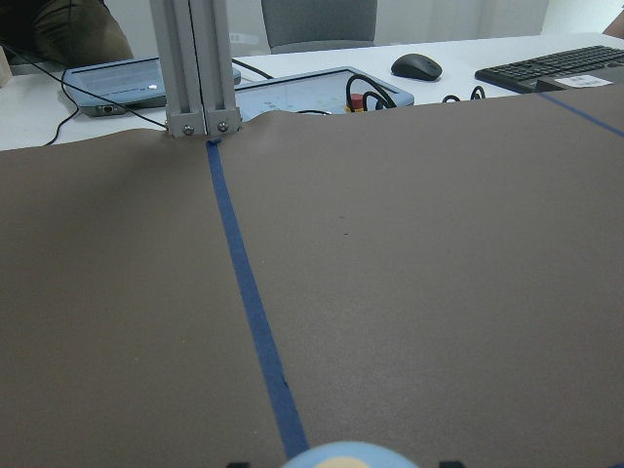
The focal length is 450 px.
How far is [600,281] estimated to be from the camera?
0.883 ft

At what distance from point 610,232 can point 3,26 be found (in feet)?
4.456

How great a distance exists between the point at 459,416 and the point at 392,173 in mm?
227

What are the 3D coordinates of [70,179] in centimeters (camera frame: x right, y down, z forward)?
(-19.8, -4.6, 37.1)

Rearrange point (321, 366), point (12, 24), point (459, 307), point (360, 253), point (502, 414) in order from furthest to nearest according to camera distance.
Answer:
point (12, 24)
point (360, 253)
point (459, 307)
point (321, 366)
point (502, 414)

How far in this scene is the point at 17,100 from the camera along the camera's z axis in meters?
0.826

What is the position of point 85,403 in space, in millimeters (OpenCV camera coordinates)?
(-101, 75, 201)

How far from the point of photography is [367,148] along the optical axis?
0.419 meters

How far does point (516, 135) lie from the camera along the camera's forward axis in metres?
0.444

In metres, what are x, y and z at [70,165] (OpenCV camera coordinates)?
(-0.209, -0.061, 0.392)

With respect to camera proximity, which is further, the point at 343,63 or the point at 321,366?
the point at 343,63

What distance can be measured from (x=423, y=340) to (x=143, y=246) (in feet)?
0.609

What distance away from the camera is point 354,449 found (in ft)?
0.601

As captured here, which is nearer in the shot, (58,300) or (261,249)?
(58,300)

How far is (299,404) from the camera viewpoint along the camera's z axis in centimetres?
20.1

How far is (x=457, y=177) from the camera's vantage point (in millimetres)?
373

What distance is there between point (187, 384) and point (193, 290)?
0.066 meters

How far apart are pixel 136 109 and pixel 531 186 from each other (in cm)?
64.9

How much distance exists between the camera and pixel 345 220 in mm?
322

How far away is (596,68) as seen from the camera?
0.920m

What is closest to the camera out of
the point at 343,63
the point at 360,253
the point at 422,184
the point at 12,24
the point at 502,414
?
the point at 502,414

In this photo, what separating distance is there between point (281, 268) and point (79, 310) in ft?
0.377
